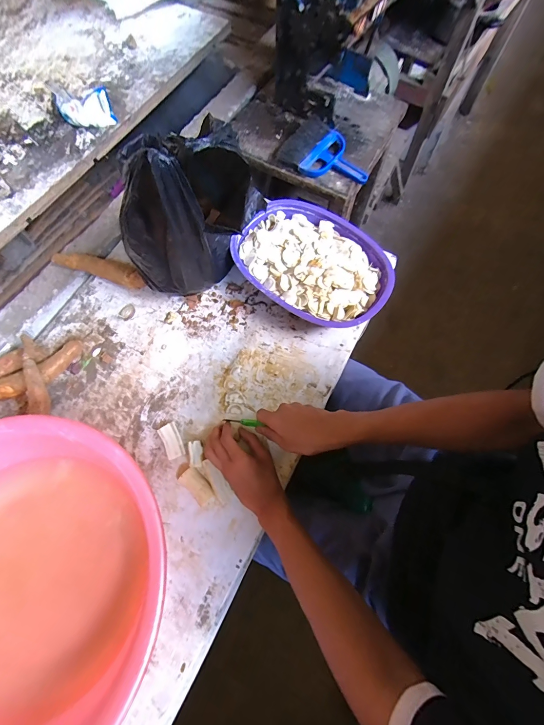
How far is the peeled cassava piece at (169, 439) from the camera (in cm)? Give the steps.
Edges: (165, 425), (178, 458)
True size across the view ≈ 6.0 cm
Size in the image = sqrt((178 - 165)^2 + (458 - 425)^2) = 35 px
Focal length ≈ 310 px
Depth = focal length * true size / size in the image = 310 * 6.0 / 35 = 53.1 cm
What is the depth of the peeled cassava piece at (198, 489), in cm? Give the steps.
Edges: (184, 470), (213, 502)
True size across the view ≈ 6.9 cm
Size in the image = sqrt((213 - 184)^2 + (502 - 470)^2) = 43 px
Depth = focal length * true size / size in the image = 310 * 6.9 / 43 = 49.7 cm
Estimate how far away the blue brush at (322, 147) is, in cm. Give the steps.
Edges: (288, 137), (368, 178)
True size across the view ≈ 20.6 cm
Size in the image = sqrt((368 - 288)^2 + (178 - 137)^2) = 90 px
Depth = focal length * true size / size in the image = 310 * 20.6 / 90 = 71.0 cm
